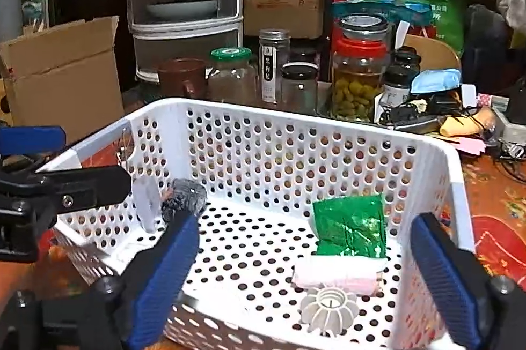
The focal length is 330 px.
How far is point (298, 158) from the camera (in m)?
0.326
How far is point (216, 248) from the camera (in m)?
0.299
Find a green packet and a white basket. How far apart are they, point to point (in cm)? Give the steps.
Green packet: pixel (349, 224), depth ≈ 30.0 cm
White basket: pixel (265, 164), depth ≈ 34.1 cm
Gap in the image plane ≈ 9.8 cm
Depth gap = 34.1 - 30.0 = 4.1 cm
Distance = sqrt(gap in the image plane^2 + depth gap^2) = sqrt(9.8^2 + 4.1^2) = 10.6 cm
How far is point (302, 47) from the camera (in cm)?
100.8
